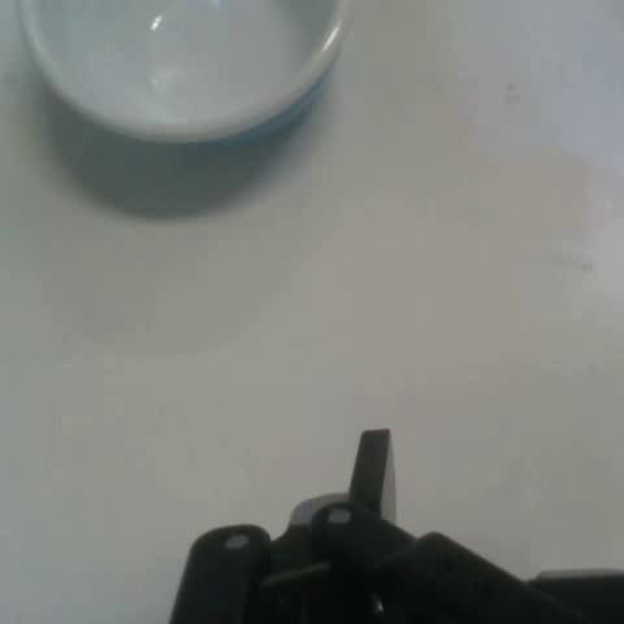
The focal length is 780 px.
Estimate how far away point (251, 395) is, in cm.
37.2
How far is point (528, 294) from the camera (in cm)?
37.6
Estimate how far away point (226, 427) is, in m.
0.37
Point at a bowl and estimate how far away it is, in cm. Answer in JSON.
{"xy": [182, 59], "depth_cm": 38.3}
